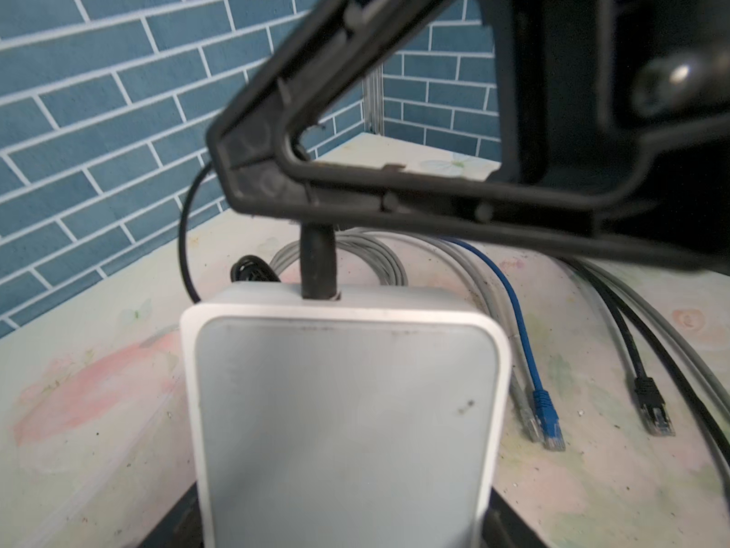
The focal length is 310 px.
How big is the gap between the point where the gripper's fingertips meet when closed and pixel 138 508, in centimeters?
24.7

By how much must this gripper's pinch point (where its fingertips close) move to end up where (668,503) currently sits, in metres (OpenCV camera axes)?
(0.216, 0.087, 0.129)

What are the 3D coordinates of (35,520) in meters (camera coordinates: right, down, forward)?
(-0.275, 0.190, 0.213)

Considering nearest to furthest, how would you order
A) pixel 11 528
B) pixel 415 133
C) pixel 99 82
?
1. pixel 11 528
2. pixel 99 82
3. pixel 415 133

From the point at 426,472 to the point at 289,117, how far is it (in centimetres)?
7.5

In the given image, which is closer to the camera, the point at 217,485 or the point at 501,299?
the point at 217,485

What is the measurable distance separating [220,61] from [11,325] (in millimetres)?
477

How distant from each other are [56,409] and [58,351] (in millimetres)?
89

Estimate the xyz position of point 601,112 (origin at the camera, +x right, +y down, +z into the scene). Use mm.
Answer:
(33, -21, 49)

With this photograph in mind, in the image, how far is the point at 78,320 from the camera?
37.3 cm

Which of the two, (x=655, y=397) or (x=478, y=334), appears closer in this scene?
(x=478, y=334)

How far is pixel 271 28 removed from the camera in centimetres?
52.7

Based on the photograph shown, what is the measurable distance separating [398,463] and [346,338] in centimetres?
3.0

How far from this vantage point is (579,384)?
28.1 cm

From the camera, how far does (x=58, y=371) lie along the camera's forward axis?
318 millimetres

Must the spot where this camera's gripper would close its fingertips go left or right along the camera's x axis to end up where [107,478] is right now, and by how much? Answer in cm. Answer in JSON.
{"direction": "left", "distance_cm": 21.6}

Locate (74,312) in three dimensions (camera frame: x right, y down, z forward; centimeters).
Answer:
(-40.5, 4.9, 38.6)

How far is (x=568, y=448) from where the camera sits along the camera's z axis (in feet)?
0.799

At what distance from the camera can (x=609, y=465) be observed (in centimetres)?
23.5

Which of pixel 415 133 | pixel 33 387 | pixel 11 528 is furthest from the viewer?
pixel 415 133

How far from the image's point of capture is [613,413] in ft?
0.861

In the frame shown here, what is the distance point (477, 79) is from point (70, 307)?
2.460 ft

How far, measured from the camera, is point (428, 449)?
6.8 cm

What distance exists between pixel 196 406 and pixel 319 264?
0.132 ft

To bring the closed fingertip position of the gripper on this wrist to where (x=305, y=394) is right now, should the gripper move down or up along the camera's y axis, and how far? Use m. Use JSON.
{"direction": "up", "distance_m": 0.033}

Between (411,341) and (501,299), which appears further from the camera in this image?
(501,299)

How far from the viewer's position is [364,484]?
0.069m
